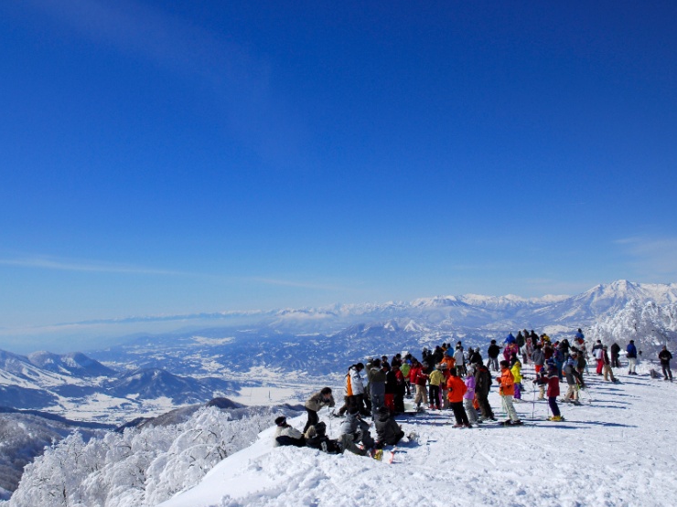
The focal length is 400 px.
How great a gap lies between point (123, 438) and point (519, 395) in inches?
1406

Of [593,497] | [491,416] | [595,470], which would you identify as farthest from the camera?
[491,416]

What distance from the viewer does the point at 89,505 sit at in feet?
94.5

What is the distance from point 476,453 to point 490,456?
1.58 feet

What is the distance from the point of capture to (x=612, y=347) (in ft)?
99.6

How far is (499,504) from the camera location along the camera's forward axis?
7.24 meters

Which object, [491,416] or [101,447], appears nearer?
[491,416]

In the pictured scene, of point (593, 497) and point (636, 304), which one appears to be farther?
point (636, 304)

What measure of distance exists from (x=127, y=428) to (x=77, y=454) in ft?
15.4

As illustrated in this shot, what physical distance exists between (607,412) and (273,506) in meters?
15.6

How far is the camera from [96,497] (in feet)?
98.3

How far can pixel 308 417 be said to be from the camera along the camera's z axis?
13.3 metres

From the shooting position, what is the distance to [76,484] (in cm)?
3447

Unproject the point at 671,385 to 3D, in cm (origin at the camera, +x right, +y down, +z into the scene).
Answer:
(2111, 838, 2463)

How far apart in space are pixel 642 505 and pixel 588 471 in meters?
1.84

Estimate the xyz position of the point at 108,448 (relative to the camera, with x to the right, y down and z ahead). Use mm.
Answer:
(-21644, 18531, 38104)

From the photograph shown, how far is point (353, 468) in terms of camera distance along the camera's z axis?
30.9 feet

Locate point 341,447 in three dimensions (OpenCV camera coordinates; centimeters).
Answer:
(11, 588, 1201)

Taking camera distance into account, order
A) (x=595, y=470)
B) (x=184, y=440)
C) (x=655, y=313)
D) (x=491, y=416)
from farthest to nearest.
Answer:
(x=655, y=313), (x=184, y=440), (x=491, y=416), (x=595, y=470)

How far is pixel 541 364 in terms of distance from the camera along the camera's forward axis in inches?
874

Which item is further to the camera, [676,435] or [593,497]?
[676,435]

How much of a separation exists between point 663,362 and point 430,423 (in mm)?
20358

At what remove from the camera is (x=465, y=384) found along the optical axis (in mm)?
14921
